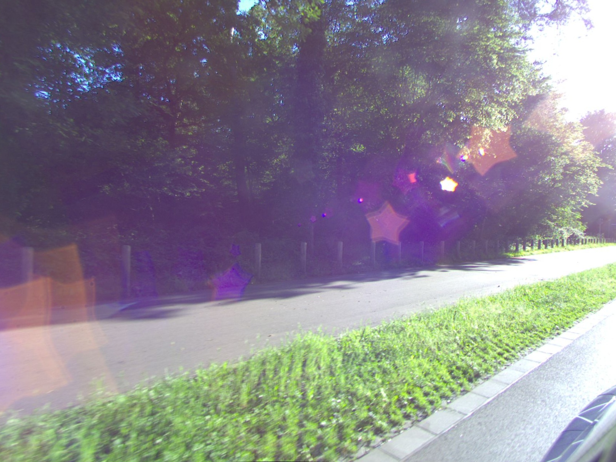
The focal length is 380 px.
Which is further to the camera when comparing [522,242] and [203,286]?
[522,242]

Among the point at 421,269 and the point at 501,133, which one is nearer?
the point at 421,269

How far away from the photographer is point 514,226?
3008 cm

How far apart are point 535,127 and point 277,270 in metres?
19.5

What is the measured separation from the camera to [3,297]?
5980 mm

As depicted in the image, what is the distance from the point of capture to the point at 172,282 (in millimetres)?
7940

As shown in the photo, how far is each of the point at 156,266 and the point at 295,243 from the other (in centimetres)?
468

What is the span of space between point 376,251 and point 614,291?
6130mm

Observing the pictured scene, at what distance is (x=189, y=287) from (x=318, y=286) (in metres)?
2.96

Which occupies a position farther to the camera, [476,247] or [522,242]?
[522,242]

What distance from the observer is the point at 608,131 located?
61.1 m

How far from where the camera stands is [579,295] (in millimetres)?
8992

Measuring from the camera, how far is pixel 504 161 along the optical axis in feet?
66.9

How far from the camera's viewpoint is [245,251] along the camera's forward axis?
35.8 ft

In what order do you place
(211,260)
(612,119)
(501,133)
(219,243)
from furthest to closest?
(612,119), (501,133), (219,243), (211,260)

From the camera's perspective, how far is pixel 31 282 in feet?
20.3

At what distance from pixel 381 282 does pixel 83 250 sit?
707 cm

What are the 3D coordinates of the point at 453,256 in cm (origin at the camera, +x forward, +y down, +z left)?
(1747, 108, -642)

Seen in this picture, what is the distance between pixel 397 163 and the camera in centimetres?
1404

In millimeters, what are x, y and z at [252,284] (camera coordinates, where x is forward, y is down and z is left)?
(8715, 1180, 1283)

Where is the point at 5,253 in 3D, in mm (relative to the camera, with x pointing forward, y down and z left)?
(7155, 424, 5973)

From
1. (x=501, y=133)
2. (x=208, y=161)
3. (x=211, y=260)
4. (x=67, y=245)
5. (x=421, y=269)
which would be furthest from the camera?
(x=501, y=133)

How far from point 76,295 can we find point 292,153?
759 cm
